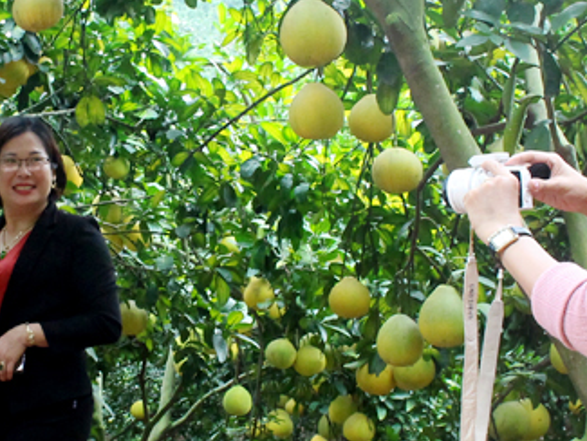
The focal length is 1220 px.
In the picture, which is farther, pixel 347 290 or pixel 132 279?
pixel 132 279

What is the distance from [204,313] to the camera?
17.5ft

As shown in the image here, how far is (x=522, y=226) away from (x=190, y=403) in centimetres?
560

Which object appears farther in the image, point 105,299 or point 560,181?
point 105,299

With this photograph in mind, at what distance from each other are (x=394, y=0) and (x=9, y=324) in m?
1.65

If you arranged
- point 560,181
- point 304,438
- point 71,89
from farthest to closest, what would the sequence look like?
point 304,438 > point 71,89 > point 560,181

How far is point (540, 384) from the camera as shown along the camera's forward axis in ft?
13.1

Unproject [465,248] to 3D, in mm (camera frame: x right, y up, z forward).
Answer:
(434, -73, 3296)

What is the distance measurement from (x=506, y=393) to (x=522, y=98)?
5.08 feet

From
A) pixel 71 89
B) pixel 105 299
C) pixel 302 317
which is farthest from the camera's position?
pixel 302 317

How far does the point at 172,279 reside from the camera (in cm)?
481

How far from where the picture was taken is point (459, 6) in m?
2.40

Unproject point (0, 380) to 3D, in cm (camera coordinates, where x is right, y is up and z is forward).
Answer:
(-77, -42, 314)

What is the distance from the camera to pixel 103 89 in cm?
430

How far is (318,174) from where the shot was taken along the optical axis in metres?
4.67

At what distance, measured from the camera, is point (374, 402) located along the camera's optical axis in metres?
5.73

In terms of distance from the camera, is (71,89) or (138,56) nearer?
(71,89)

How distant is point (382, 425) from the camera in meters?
5.77

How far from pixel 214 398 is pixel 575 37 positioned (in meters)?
4.50

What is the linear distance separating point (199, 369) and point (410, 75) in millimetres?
4674

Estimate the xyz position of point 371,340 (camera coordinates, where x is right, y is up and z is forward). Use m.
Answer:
(0.21, -0.34, 3.59)

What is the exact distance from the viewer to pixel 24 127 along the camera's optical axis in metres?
3.42

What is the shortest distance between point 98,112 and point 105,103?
1.47 feet
